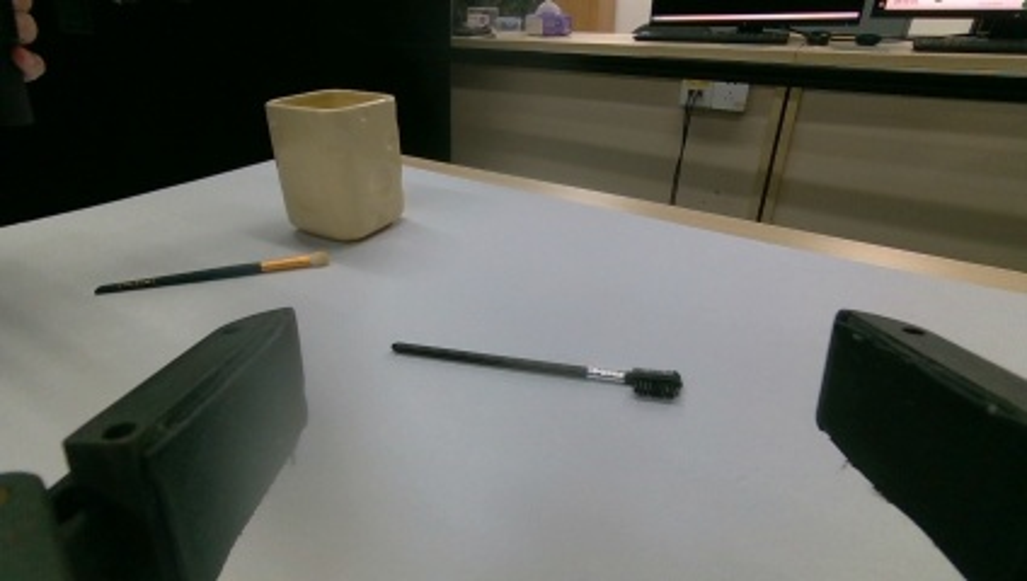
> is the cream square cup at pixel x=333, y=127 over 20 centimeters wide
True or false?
false
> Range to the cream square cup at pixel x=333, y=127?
39.2 centimeters
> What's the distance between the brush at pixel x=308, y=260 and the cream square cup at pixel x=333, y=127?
10.2 centimeters
